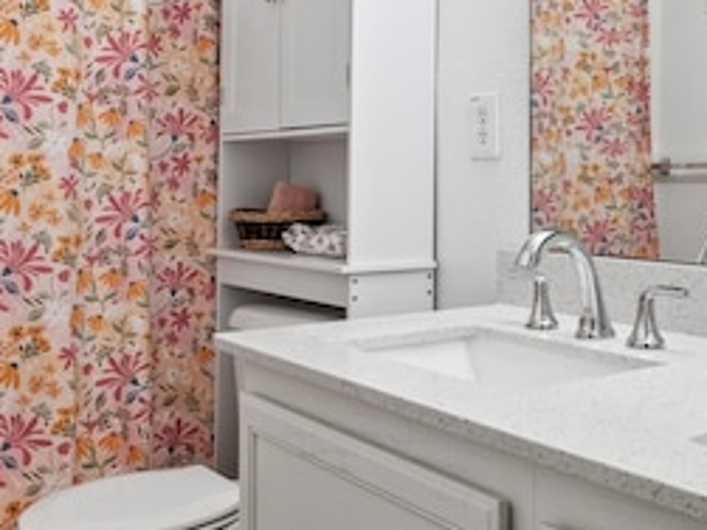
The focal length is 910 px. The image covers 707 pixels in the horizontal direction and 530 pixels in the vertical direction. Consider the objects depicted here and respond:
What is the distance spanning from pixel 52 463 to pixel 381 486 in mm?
1377

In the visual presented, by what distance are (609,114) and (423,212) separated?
1.55 ft

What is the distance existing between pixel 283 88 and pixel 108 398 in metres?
0.87

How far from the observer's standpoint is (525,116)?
166 centimetres

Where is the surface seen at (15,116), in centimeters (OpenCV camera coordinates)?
(-77, -35, 214)

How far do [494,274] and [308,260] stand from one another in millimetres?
402

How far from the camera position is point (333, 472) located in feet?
3.90

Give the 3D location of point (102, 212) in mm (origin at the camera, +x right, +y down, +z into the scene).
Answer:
(-596, -133, 2245)

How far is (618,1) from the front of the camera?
147 centimetres

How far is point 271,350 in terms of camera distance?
1314mm

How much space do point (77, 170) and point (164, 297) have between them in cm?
39

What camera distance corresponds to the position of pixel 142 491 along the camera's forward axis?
6.49 ft

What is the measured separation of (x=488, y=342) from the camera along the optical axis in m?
1.50

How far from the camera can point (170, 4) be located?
2316mm

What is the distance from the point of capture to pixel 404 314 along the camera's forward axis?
5.74ft

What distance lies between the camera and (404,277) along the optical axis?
1.84m

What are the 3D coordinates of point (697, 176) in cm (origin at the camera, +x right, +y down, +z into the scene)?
(53, -14, 136)

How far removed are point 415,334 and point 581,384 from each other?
430 mm

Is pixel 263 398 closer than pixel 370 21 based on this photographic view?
Yes

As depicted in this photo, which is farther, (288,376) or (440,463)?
(288,376)

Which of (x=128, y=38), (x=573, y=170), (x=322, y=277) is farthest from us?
(x=128, y=38)

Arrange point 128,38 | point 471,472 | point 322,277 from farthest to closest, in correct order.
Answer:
point 128,38 → point 322,277 → point 471,472

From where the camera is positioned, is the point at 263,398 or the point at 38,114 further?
the point at 38,114
